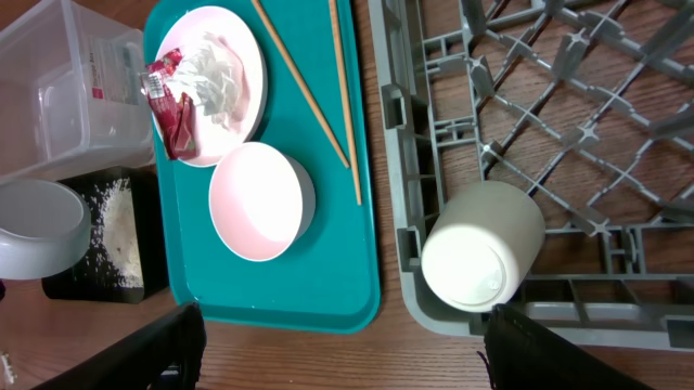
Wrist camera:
1. In a depth map from this camera where larger values mean farther, would the white cup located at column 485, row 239 have a smaller value than the red wrapper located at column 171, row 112?
[a] yes
[b] no
[a] yes
2. If someone wants to set a spoon beside the red wrapper on the same side as the gripper, which side, right or left, in the camera's view should they use?
[a] left
[b] right
[b] right
3. Is the red wrapper most distant from the right or left edge of the photo?
[a] left
[b] right
[b] right
4. If detections are sorted by top-left-origin y in ascending order, which comes first, the red wrapper or the white cup?
[a] the red wrapper
[b] the white cup
[a] the red wrapper
5. Is the sign of range_to(the red wrapper) minus range_to(the white cup) positive or negative?
[a] positive
[b] negative
[a] positive
6. Is 'go left' good advice for getting the gripper to the white cup, judging by the camera view?
[a] yes
[b] no
[b] no
